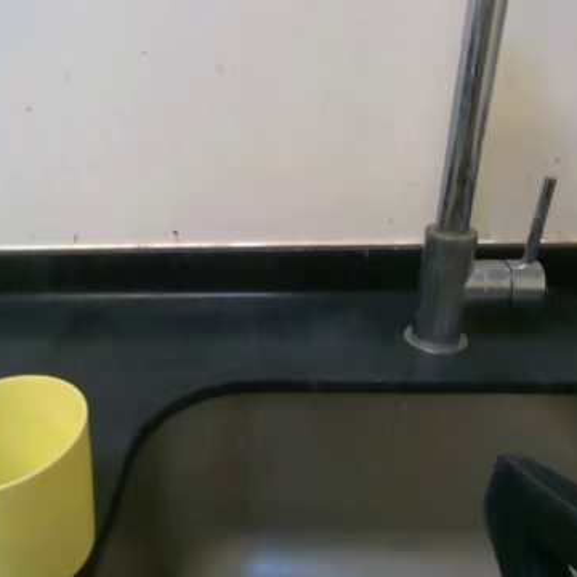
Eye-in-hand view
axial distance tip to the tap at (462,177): 282 millimeters
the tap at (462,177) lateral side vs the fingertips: right
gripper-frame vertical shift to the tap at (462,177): 25 millimeters down
